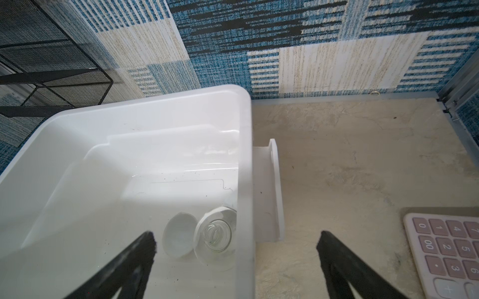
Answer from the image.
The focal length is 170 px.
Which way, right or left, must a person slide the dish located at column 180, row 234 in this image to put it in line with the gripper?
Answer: right
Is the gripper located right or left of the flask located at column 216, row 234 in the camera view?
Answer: right
